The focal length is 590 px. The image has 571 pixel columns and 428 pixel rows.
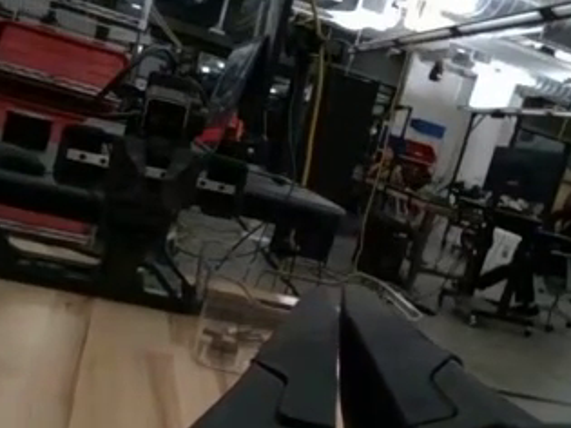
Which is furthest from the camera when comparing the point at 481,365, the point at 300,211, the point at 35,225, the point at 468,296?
the point at 468,296

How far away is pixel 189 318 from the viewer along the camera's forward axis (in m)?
0.76

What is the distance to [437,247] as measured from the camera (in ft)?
17.04

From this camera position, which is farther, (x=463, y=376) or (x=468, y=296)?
(x=468, y=296)

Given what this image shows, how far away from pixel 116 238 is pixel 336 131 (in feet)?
11.39

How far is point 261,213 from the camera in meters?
1.14

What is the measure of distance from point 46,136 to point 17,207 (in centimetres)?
39.7

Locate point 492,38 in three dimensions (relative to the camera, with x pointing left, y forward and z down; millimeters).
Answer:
(-1818, 5248, -1544)

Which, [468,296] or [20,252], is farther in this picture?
[468,296]

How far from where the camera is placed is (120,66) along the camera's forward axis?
2.51 metres

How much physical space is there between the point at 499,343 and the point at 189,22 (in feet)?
11.46

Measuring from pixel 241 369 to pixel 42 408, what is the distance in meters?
0.24

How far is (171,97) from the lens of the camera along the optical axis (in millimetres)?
609

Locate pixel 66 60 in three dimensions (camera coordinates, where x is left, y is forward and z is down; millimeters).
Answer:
(932, 2467, -650)

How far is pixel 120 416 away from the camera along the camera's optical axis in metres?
0.49

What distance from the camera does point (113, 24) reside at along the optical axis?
4345 millimetres

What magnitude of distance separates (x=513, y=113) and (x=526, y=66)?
44.6 cm

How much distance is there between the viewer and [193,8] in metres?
4.89

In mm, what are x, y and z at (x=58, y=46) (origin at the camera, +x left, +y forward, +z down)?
(959, 2454, -709)

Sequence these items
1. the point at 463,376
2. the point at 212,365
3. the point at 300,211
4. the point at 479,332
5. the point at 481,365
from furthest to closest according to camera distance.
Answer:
the point at 479,332, the point at 481,365, the point at 300,211, the point at 212,365, the point at 463,376

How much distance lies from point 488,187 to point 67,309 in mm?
4623

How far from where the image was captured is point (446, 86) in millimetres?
5449
